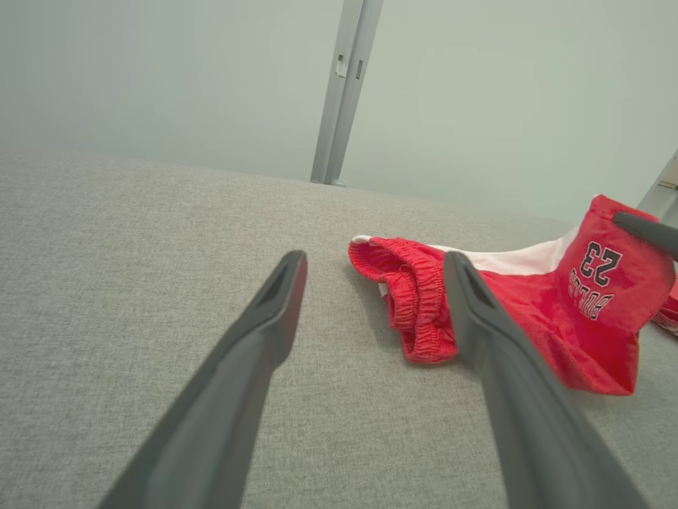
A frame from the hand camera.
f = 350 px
<question>camera to the spot at (225, 379) longer than camera to the spot at (111, 253)?
[A] No
[B] Yes</question>
<answer>[A]</answer>
<question>camera to the elastic waistband seen at (414, 296) longer than camera to the spot at (172, 207)?
[A] Yes
[B] No</question>
<answer>[B]</answer>
<question>camera to the spot at (361, 157) longer than camera to the spot at (506, 206)?
[A] No
[B] Yes</question>
<answer>[A]</answer>
<question>camera to the spot at (402, 252) longer than camera to the spot at (90, 24)?
[A] No
[B] Yes</question>
<answer>[A]</answer>
<question>Distance between the elastic waistband seen at (414, 296) and the spot at (225, 379) please
[A] 31.3 inches
[B] 14.9 inches
[C] 7.1 inches</question>
<answer>[C]</answer>
